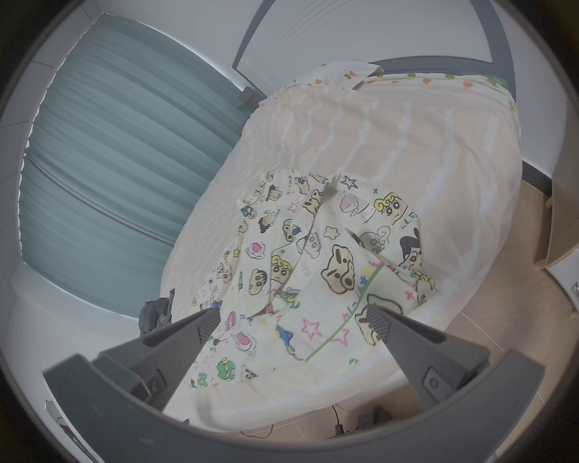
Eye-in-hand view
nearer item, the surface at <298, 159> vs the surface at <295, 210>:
the surface at <295, 210>
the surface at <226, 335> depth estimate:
262 millimetres
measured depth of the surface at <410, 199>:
164 millimetres
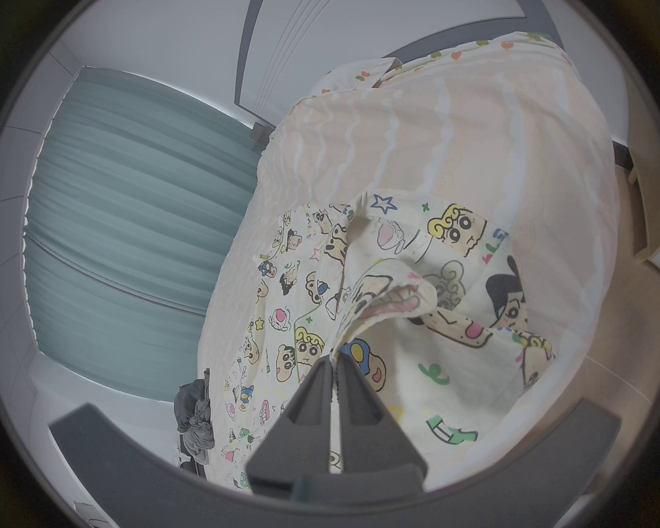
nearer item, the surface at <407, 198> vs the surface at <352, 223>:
the surface at <407, 198>
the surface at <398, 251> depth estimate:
155 millimetres
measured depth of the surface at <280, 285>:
309 millimetres
